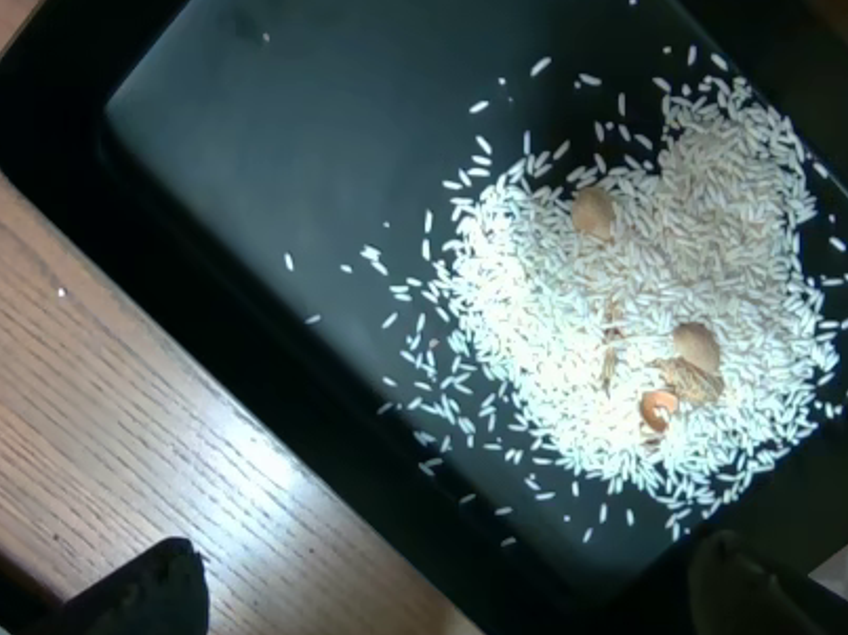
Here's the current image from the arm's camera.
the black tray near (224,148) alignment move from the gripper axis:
2.9 inches to the left, then 1.1 inches up
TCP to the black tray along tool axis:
6.3 inches
